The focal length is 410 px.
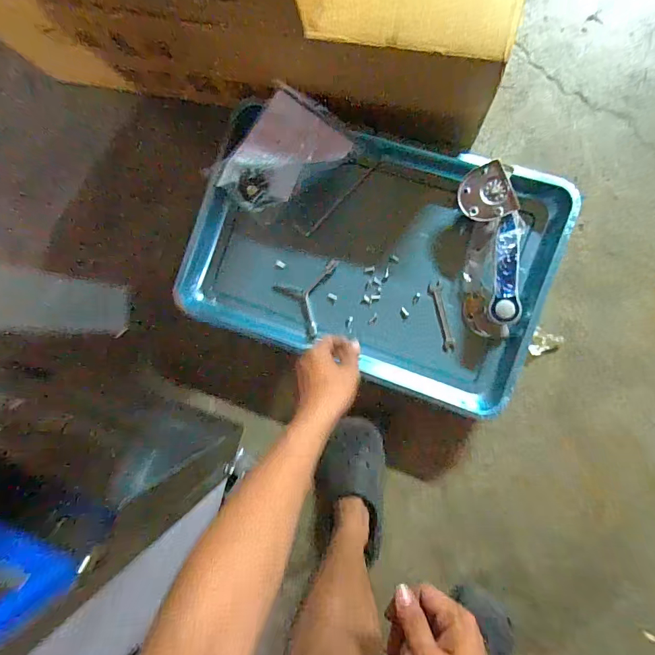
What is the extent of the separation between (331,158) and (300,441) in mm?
474

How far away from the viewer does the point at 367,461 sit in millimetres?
704

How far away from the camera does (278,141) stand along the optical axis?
67.1 centimetres

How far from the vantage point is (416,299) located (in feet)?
2.259

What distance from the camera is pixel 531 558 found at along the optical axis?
0.740m

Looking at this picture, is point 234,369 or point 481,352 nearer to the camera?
point 481,352

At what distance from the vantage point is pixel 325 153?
2.208 ft

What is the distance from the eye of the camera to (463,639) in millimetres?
336

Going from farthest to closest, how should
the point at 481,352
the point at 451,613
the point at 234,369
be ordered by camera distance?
the point at 234,369 → the point at 481,352 → the point at 451,613

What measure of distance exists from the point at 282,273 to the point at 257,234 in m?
0.080

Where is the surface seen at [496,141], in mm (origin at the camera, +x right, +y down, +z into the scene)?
(295, -324, 713)

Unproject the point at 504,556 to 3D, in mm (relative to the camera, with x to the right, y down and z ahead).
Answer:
(316, 410, 730)

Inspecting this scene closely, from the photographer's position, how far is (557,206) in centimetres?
62.6

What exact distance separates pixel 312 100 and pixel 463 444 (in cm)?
62.9

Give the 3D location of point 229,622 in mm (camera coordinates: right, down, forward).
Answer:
(-69, 207, 287)

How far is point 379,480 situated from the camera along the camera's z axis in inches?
28.02

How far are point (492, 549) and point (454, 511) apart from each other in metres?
0.097

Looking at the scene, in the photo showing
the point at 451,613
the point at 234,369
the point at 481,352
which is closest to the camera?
the point at 451,613

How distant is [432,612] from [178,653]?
0.211 meters

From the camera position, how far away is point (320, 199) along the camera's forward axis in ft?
2.282

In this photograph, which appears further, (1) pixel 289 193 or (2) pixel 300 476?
(1) pixel 289 193

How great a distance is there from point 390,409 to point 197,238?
45.4 cm
